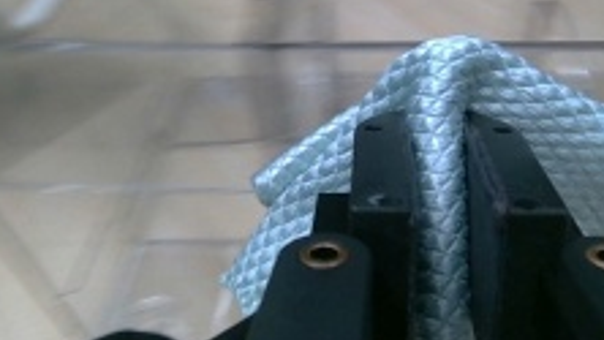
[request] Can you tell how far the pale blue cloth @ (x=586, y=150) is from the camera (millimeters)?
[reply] Approximately 106 millimeters.
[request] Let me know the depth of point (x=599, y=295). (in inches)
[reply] Point (x=599, y=295) sits about 2.3 inches away.
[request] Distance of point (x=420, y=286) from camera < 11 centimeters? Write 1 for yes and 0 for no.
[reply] 1
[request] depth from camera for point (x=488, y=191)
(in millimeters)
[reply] I'd say 76 millimeters.
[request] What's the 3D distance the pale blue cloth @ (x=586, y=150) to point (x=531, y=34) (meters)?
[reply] 0.229 meters
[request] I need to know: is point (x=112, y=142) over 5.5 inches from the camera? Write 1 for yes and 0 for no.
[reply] 1
